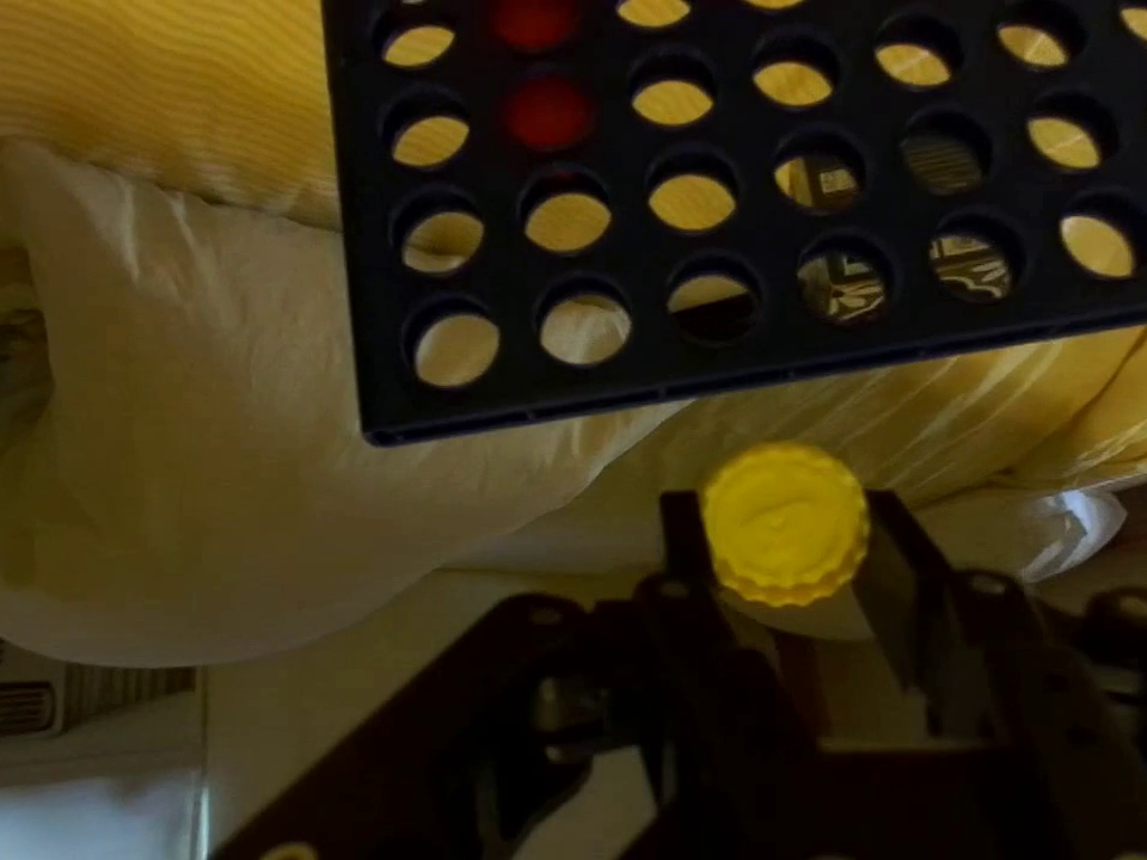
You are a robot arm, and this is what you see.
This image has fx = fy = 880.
> Compare the round scalloped yellow plastic chip near (784, 499) with the red chip near (551, 111): which one is closer to the camera?
Pretty sure it's the round scalloped yellow plastic chip.
> How far should the jaws open to grab the red chip near (551, 111)?
My estimate is 2.4cm.
> Give the 3D distance separating the round scalloped yellow plastic chip near (784, 499) and the red chip near (551, 111).
14.1cm or so.
